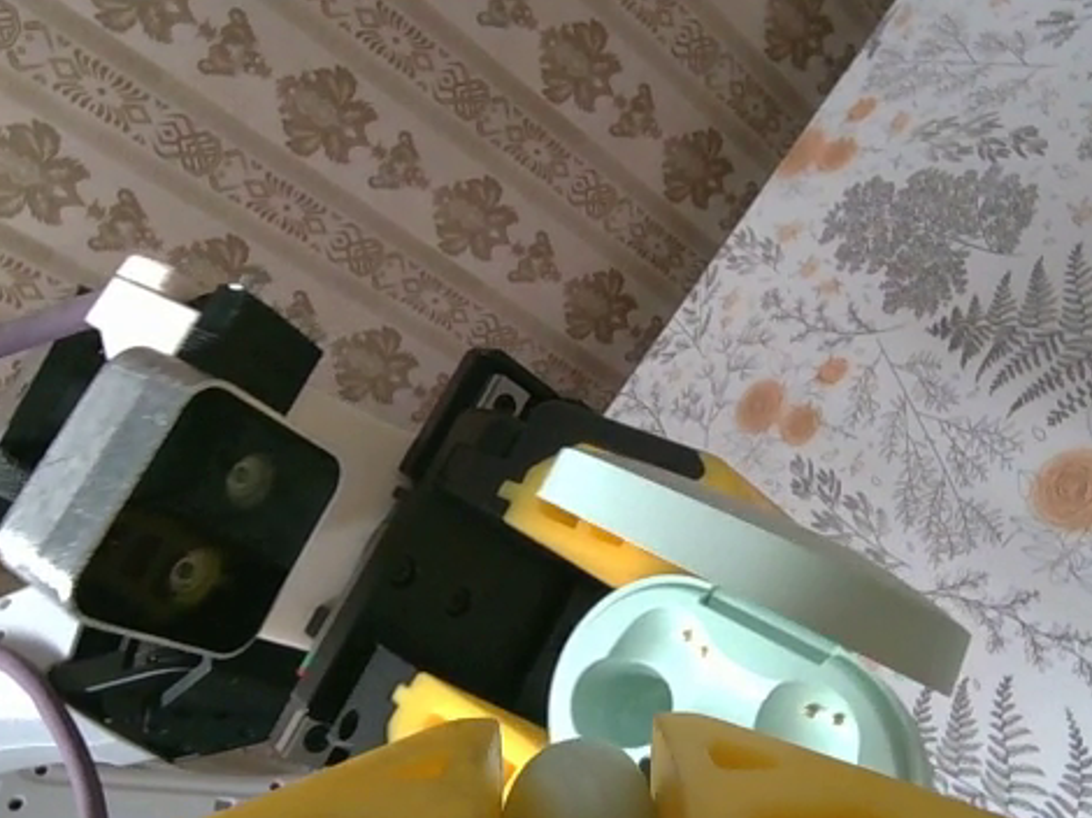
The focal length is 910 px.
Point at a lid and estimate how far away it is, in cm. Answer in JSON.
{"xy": [779, 568], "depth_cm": 9.5}
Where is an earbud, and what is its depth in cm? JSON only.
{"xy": [577, 807], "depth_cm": 8.6}
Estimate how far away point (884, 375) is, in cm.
53.7
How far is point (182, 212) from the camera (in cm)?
63.0
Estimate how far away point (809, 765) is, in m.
0.077
